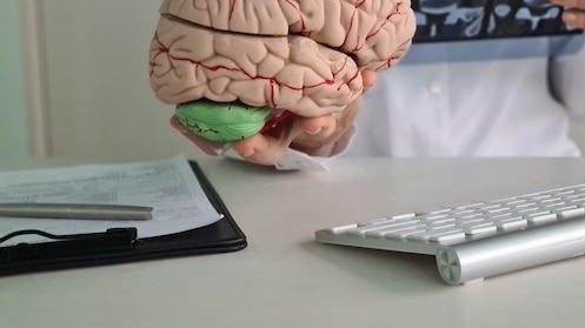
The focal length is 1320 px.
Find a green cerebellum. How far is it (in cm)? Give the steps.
Pixel: (221, 119)
Edges: (174, 114), (265, 122)
Span in the image = √((265 − 174)² + (122 − 114)²) = 91 px
Physical span ≈ 6.0 cm
Distance from the camera = focal length × physical span ÷ span in the image = 1320 × 6.0 ÷ 91 = 87.0 cm
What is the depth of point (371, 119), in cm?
126.3
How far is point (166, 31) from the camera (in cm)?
87.4
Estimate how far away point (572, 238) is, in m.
0.760
